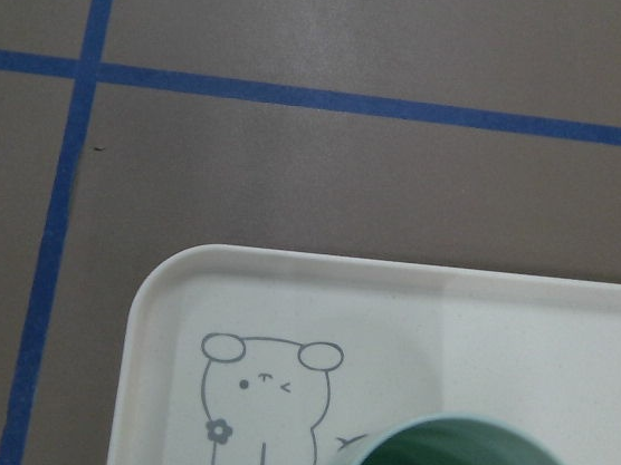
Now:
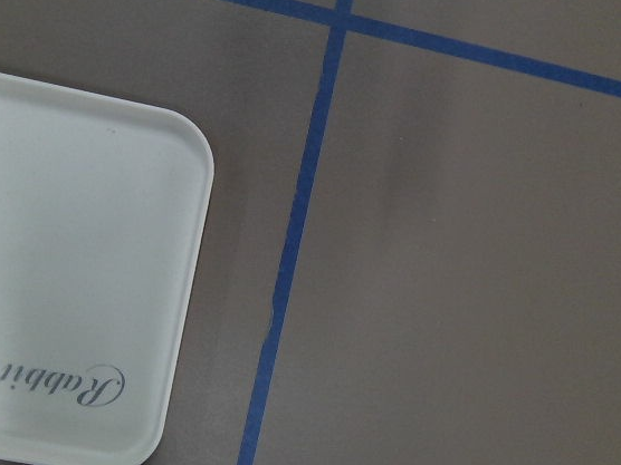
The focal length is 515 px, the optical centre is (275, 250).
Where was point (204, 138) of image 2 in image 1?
out of view
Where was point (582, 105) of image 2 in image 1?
out of view
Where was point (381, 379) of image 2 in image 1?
out of view
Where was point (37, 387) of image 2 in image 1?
out of view
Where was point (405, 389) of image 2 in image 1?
out of view
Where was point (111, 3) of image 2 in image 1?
out of view
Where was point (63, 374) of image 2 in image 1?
out of view
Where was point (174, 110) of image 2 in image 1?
out of view
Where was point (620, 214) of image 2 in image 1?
out of view
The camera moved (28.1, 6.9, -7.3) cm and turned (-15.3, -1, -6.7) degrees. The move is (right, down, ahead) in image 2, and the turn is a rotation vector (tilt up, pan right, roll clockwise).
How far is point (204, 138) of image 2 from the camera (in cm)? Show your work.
In image 1: out of view, so can't triangulate
Depth: about 31.2 cm
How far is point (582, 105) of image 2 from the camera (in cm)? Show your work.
In image 1: out of view, so can't triangulate
Depth: about 33.2 cm
